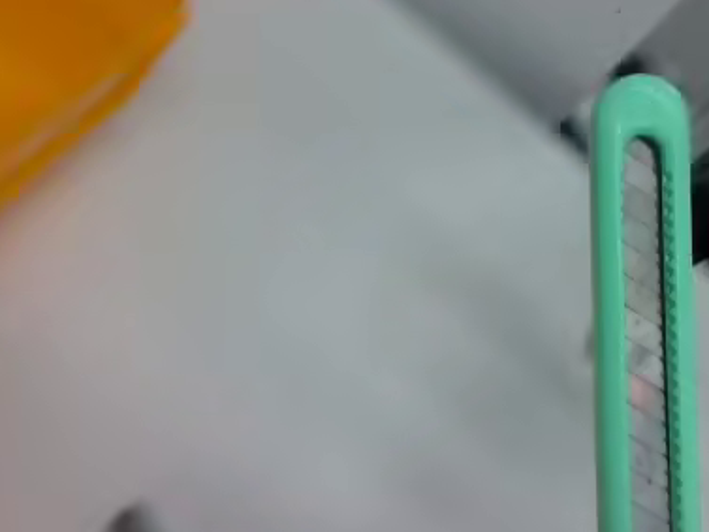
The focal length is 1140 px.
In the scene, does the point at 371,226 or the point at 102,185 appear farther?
the point at 371,226

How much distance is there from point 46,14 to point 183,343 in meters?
0.137

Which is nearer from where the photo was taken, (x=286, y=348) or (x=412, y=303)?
(x=286, y=348)

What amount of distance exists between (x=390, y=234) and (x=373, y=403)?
0.341 ft

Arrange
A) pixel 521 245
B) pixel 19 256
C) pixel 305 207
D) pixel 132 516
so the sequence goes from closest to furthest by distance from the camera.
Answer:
pixel 132 516 < pixel 19 256 < pixel 305 207 < pixel 521 245

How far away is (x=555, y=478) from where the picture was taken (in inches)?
19.35

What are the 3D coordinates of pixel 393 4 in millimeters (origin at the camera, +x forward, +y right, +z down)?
(674, 23, -155)

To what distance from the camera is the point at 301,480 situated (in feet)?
1.343

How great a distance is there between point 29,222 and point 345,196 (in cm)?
16.3

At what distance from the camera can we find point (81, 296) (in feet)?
1.326

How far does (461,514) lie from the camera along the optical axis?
44.5 centimetres

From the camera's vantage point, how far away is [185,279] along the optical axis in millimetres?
438

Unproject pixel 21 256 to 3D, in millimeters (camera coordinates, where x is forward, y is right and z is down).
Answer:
(399, -115, -3)

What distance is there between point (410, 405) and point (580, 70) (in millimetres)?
344

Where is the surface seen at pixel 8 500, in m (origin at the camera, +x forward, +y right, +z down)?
(0.341, -0.101, 0.069)

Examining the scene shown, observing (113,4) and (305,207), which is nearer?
(113,4)

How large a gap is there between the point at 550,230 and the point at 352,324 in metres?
0.181

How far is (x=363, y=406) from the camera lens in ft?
1.477

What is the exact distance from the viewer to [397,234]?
535 mm

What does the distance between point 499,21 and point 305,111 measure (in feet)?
0.732

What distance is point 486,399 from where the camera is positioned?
1.630 feet

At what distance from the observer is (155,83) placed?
500 mm

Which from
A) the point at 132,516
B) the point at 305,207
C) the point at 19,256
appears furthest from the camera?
the point at 305,207
